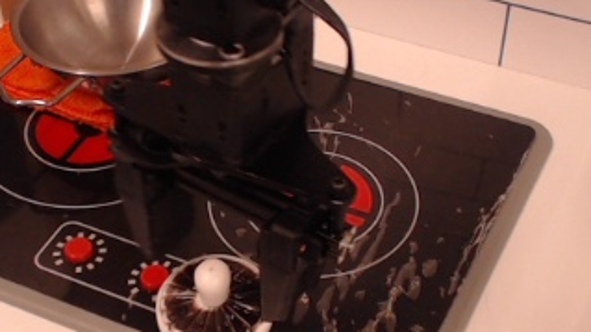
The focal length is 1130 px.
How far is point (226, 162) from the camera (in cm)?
36.9
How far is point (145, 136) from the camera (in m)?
0.398
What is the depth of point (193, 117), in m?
0.366
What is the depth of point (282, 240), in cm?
37.1
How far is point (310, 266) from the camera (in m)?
0.409
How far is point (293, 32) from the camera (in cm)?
36.5
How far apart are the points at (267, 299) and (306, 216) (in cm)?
4.2
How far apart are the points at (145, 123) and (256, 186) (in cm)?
4.4
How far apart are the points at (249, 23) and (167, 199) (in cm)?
10.1
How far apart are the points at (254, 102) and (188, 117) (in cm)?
2.3
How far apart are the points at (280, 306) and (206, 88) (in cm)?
8.6
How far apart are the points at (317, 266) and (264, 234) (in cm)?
3.9
